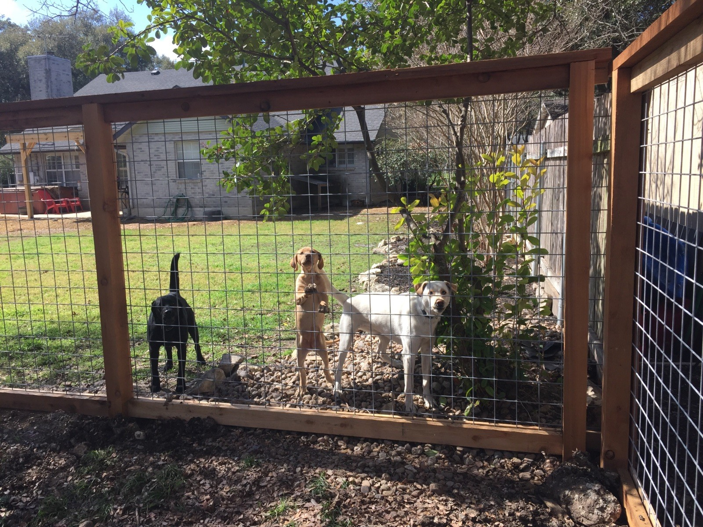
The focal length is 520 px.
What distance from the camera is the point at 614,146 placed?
265 centimetres

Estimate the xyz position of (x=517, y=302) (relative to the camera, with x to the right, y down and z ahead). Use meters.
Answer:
(1.03, 0.24, 3.22)

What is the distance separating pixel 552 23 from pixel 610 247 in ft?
34.2

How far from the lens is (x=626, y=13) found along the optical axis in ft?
46.0

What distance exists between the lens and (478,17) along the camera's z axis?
15.4 feet

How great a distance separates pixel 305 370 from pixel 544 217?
14.8 ft

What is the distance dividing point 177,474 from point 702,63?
3.27 m

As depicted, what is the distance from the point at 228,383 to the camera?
4.44 m

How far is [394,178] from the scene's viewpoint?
188 inches

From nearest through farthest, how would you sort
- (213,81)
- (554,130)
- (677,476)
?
(677,476)
(213,81)
(554,130)

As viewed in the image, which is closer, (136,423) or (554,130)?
(136,423)

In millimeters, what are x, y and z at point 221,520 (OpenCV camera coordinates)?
(-678, 1341, 2719)

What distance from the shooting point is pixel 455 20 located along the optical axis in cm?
453

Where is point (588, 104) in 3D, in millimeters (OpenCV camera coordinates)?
(1263, -847, 2768)

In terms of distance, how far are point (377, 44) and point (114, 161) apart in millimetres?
2428

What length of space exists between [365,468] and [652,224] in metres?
2.61

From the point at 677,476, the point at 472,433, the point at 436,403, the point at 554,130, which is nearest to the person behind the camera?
the point at 677,476

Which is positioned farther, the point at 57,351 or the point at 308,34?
the point at 57,351

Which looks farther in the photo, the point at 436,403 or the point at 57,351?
the point at 57,351

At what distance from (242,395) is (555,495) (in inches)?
98.6

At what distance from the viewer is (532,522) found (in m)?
2.59

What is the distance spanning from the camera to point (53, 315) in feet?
23.1

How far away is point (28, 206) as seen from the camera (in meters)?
5.01
